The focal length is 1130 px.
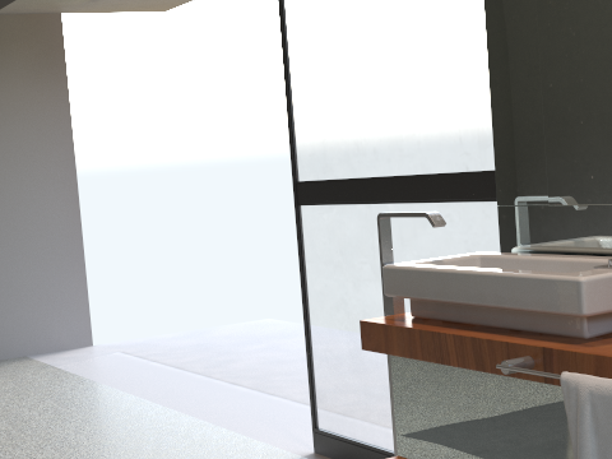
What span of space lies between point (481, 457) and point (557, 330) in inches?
15.9

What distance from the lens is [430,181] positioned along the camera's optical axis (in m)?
3.71

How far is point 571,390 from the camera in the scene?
2345mm

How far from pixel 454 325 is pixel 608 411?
2.32ft

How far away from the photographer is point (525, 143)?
3.20m

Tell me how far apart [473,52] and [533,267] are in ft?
9.91

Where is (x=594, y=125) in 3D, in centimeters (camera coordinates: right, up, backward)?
(73, 26, -295)

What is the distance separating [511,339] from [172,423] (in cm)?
284

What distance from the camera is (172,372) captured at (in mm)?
6534

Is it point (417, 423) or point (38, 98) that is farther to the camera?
point (38, 98)

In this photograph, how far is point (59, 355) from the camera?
7.52m

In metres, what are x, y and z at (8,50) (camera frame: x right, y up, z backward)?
(-2.00, 1.21, -7.50)

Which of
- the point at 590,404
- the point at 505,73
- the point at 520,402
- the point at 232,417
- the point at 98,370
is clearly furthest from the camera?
the point at 98,370

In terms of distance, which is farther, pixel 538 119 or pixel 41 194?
pixel 41 194

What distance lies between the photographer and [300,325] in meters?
8.07

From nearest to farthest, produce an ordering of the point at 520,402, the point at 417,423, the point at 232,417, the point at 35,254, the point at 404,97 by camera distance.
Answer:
1. the point at 520,402
2. the point at 417,423
3. the point at 232,417
4. the point at 404,97
5. the point at 35,254

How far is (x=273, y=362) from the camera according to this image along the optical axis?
6635 mm

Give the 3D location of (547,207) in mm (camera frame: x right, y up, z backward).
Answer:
(654, 59, -3149)

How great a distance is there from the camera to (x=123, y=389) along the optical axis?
6.13m

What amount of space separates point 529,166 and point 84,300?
513 cm

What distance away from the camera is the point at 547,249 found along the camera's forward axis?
316 cm

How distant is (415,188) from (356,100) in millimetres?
2857

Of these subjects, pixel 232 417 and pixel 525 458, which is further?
pixel 232 417
